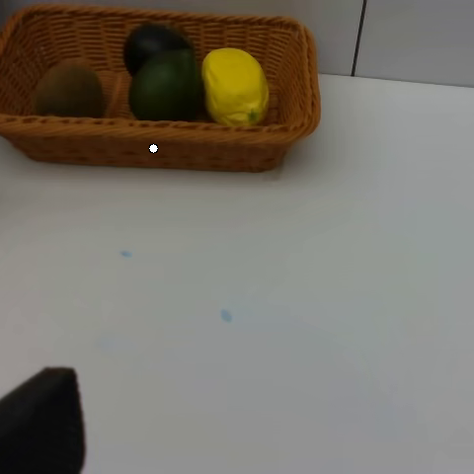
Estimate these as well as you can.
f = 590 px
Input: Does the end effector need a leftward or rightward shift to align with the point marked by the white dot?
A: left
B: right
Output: A: left
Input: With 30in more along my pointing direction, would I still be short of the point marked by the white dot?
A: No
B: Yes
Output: A: No
